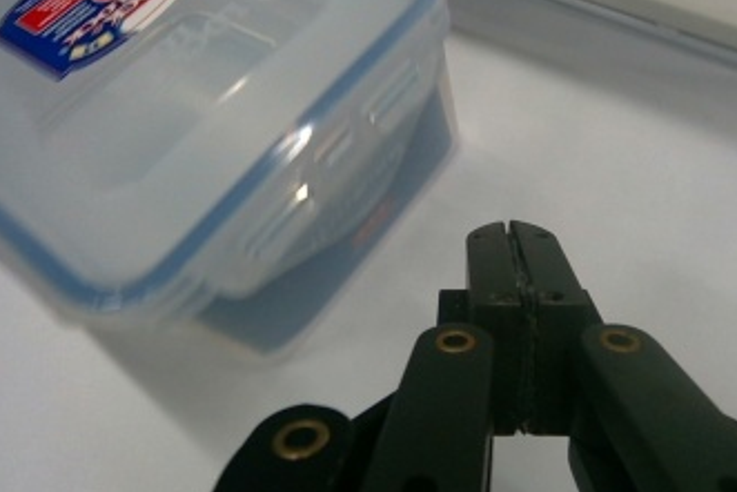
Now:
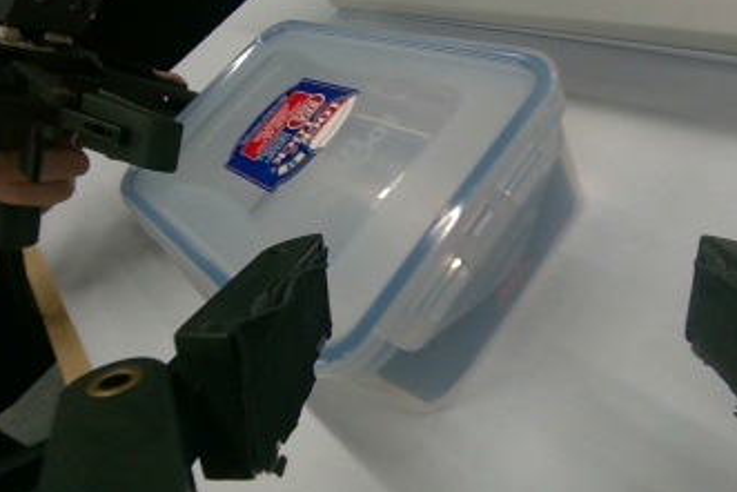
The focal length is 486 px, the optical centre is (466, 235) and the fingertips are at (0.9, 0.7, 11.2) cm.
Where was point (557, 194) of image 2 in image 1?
[431, 132]
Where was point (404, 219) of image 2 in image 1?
[241, 133]
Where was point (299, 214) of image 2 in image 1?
[98, 113]
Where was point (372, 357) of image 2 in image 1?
[184, 300]
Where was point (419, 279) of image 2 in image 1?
[253, 207]
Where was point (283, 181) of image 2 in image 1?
[78, 67]
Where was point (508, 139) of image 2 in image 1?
[379, 52]
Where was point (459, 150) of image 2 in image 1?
[319, 58]
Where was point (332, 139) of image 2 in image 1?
[154, 22]
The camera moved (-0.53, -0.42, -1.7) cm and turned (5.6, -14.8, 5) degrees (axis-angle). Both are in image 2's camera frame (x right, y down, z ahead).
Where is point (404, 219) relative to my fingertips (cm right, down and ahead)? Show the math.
In image 1: (241, 133)
Lens distortion: small
Without the rotation = (241, 133) rotated by (-5.6, 14.8, -5) degrees = (377, 201)
Shift in x = 377 - 404 = -27 px
Pixels from centre = 377 - 466 = -89 px
Depth = (focal length × move right - pixels from centre × move ahead) / shift = (486 × (-0.53) - (-89) × (-1.7)) / (-27) = (-257.58 - 151.3) / (-27) = -408.88 / (-27) = 15.1 cm
Right of the camera = (x - centre x) × depth / focal length = (404 - 466) × 15.1 / 486 = -1.9 cm
Down from the camera = (y - centre y) × depth / focal length = (219 - 235) × 15.1 / 486 = -0.5 cm
From the fingertips = (right, down, depth) - fingertips = (-1.9, -0.5, 15.1) - (0.9, 0.7, 11.2) = (-2.8, -1.2, 3.9) cm
Between the fingers? no
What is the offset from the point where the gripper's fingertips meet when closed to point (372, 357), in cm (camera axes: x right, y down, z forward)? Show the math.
In image 1: (184, 300)
Lens distortion: small
Without the rotation = (184, 300) rotated by (-5.6, 14.8, -5) degrees = (337, 357)
Shift in x = 337 - 372 = -35 px
Pixels from centre = 337 - 466 = -129 px
Depth = (focal length × move right - pixels from centre × move ahead) / shift = (486 × (-0.53) - (-129) × (-1.7)) / (-35) = (-257.58 - 219.3) / (-35) = -476.88 / (-35) = 13.6 cm
Right of the camera = (x - centre x) × depth / focal length = (372 - 466) × 13.6 / 486 = -2.6 cm
Down from the camera = (y - centre y) × depth / focal length = (357 - 235) × 13.6 / 486 = 3.4 cm
From the fingertips = (right, down, depth) - fingertips = (-2.6, 3.4, 13.6) - (0.9, 0.7, 11.2) = (-3.5, 2.7, 2.4) cm
Between the fingers? no
